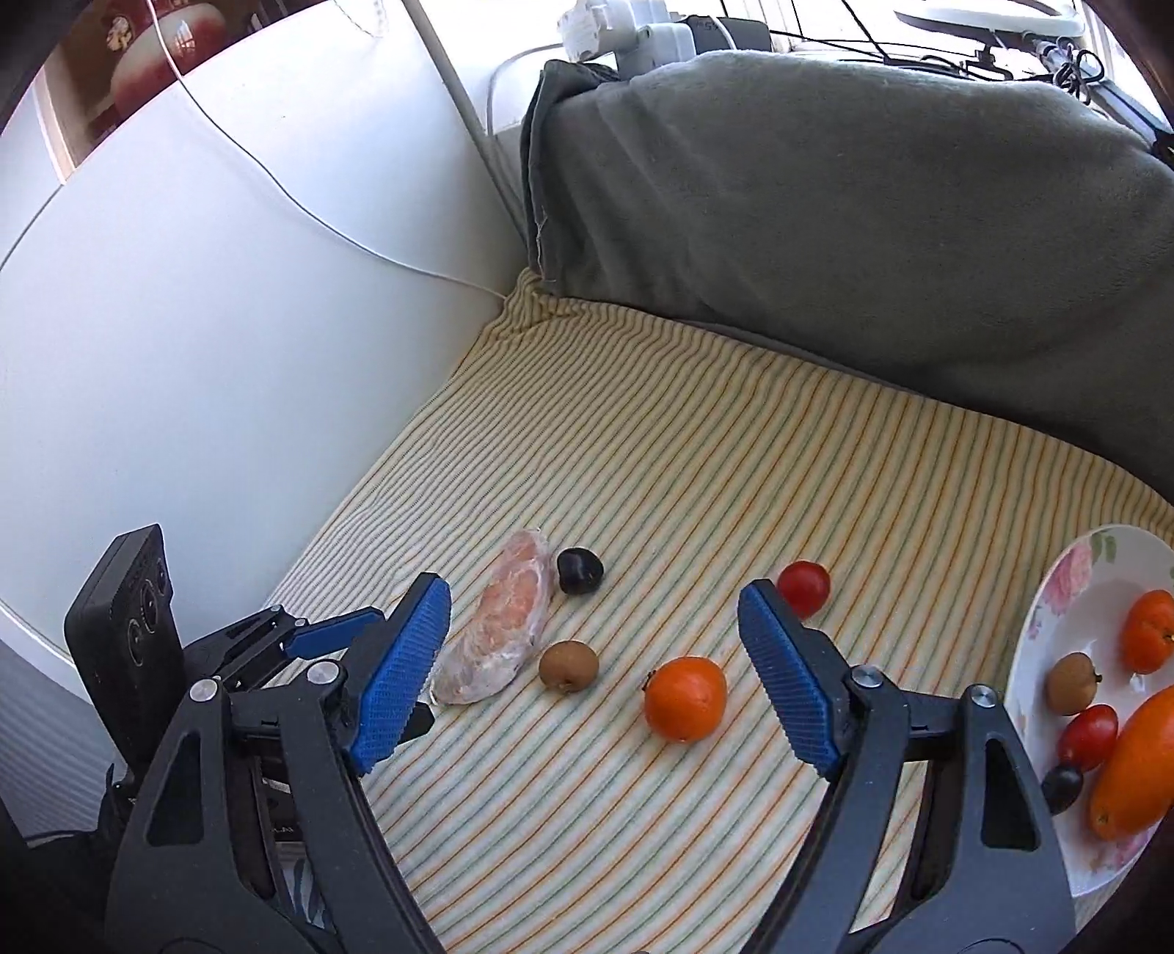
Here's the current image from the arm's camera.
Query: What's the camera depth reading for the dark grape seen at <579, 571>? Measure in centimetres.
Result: 22.5 centimeters
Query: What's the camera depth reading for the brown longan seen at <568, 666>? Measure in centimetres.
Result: 18.9 centimeters
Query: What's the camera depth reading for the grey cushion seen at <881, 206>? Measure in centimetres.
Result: 15.5 centimeters
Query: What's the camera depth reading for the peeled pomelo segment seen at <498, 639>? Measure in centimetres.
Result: 19.9 centimeters
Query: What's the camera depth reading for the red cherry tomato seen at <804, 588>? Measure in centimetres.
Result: 17.3 centimeters
